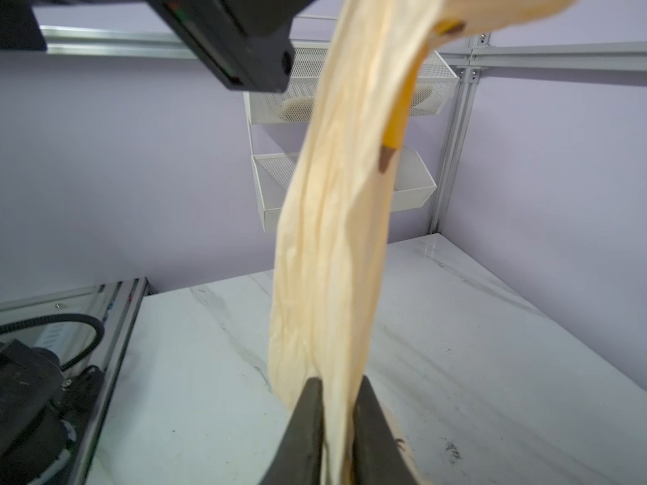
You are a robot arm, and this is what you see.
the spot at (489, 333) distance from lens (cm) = 46.1
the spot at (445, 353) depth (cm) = 43.0
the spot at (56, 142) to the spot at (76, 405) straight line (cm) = 36.9
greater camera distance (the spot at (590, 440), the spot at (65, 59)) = spot at (65, 59)
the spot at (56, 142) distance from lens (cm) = 44.5
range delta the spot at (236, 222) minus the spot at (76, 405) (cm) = 23.3
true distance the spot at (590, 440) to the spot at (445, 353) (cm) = 18.0
